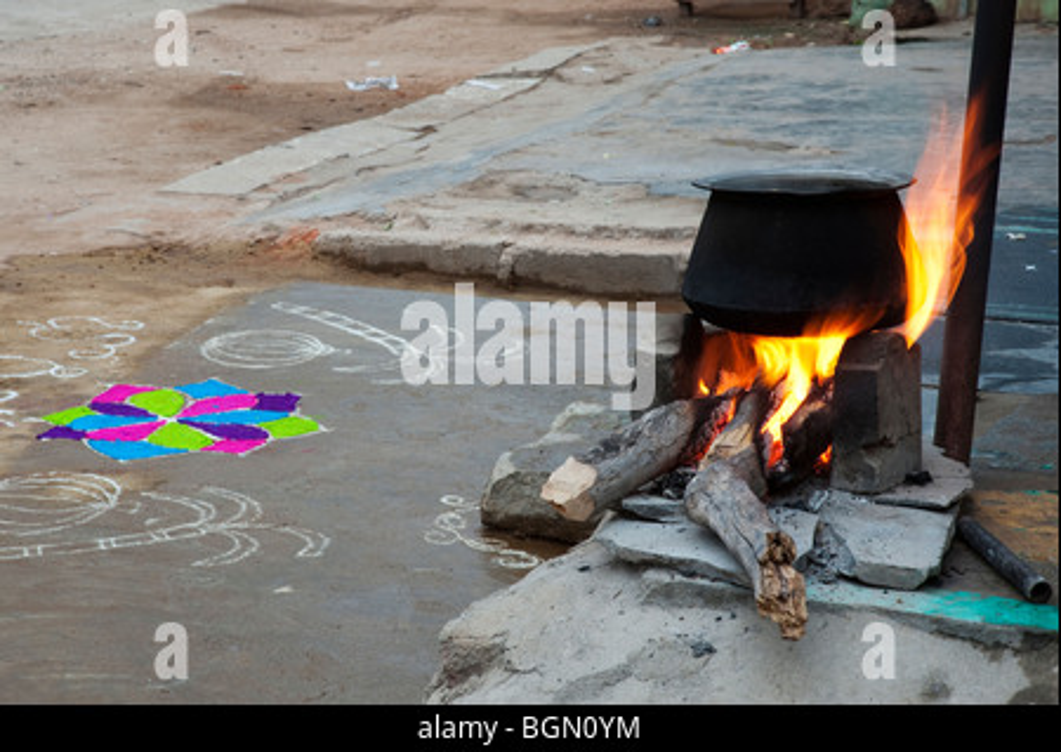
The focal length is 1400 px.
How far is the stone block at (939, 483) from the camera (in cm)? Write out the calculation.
Opposite edges: (934, 445), (879, 503)
Real size: about 21.1 cm
Size in pixels = sqrt((934 - 879)^2 + (503 - 445)^2) = 80 px
Distance from the camera = focal length * real size / size in pixels = 1400 * 21.1 / 80 = 369.3 cm
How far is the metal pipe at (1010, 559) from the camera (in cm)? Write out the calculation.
Opposite edges: (958, 519), (1049, 601)
Real size: about 28.5 cm
Size in pixels = sqrt((1049 - 958)^2 + (601 - 519)^2) = 122 px
Distance from the camera = focal length * real size / size in pixels = 1400 * 28.5 / 122 = 327.0 cm
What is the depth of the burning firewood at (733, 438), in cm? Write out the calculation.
Opposite edges: (757, 387), (763, 498)
Real size: about 29.6 cm
Size in pixels = sqrt((763 - 757)^2 + (498 - 387)^2) = 111 px
Distance from the camera = focal length * real size / size in pixels = 1400 * 29.6 / 111 = 373.3 cm
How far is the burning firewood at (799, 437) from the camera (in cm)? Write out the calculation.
Opposite edges: (832, 383), (768, 490)
Real size: about 33.6 cm
Size in pixels = sqrt((832 - 768)^2 + (490 - 383)^2) = 125 px
Distance from the camera = focal length * real size / size in pixels = 1400 * 33.6 / 125 = 376.3 cm
